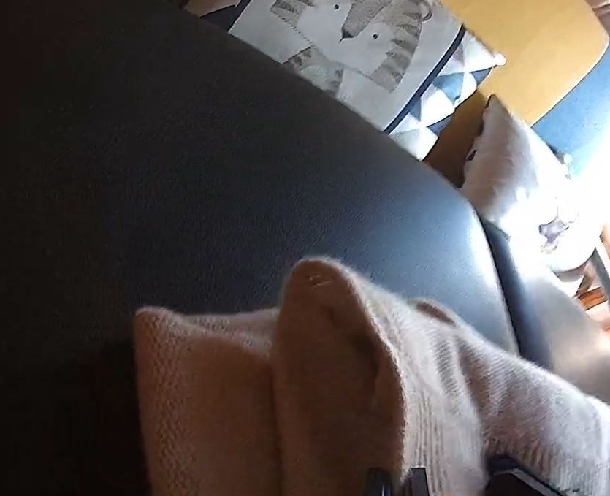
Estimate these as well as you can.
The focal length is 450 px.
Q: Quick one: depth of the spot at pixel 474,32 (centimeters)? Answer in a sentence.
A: From the viewpoint of this photo, the spot at pixel 474,32 is 77.6 cm away.
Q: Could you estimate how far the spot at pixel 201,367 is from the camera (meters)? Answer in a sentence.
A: The z-distance from the camera to the spot at pixel 201,367 is 0.134 m.
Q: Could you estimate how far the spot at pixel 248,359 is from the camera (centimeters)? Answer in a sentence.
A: Seen from the camera, the spot at pixel 248,359 lies at a depth of 14.5 cm.
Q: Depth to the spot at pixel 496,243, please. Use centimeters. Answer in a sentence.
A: The distance from the camera to the spot at pixel 496,243 is 41.7 cm.
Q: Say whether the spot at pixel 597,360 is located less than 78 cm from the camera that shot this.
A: Yes.
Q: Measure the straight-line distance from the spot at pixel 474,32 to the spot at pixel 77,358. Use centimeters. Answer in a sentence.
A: Taking depth into account, the spot at pixel 474,32 and the spot at pixel 77,358 are 88.3 cm apart.
